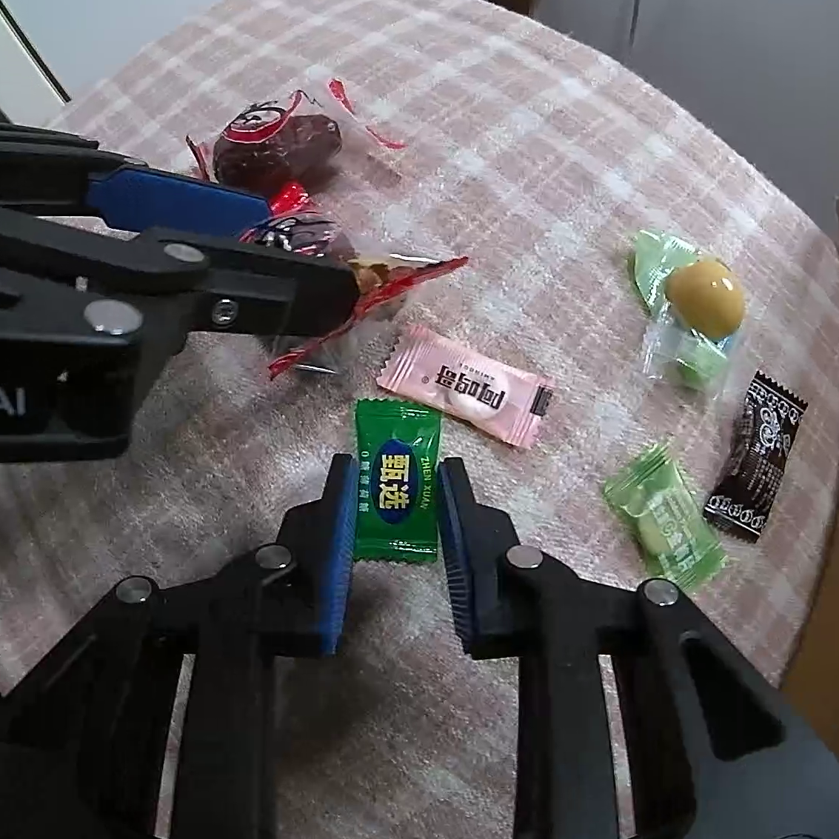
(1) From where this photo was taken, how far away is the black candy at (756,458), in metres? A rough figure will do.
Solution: About 0.11 m from the camera.
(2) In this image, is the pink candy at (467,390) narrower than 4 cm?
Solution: Yes
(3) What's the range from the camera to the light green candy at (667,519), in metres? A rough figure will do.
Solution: 0.11 m from the camera.
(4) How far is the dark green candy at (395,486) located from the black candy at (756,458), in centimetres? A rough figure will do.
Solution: Straight line: 11 cm.
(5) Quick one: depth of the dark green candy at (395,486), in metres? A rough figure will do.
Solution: Roughly 0.12 m from the viewpoint.
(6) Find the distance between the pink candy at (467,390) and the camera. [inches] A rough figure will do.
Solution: That's 5 in.
